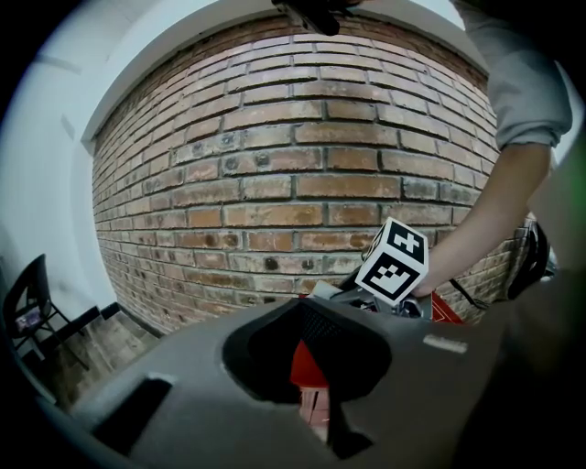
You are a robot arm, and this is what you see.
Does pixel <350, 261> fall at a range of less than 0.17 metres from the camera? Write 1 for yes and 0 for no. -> 0
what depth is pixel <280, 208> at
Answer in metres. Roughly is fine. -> 0.30 metres.
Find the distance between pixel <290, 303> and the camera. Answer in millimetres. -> 94 millimetres.
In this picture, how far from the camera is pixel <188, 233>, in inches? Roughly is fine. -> 13 inches.
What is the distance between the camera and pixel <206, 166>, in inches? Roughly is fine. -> 12 inches.
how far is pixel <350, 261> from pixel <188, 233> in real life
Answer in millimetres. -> 441 millimetres.
